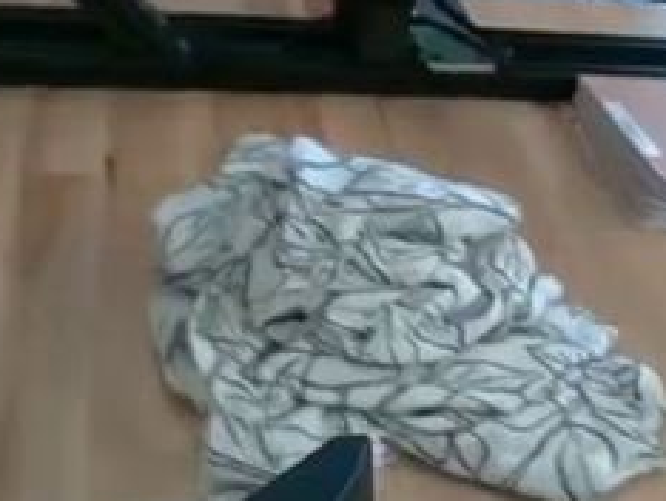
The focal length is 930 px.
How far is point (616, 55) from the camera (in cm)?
72.4
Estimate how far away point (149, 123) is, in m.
0.569
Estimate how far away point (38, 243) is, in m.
0.470
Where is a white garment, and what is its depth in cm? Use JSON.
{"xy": [365, 317], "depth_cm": 40.0}
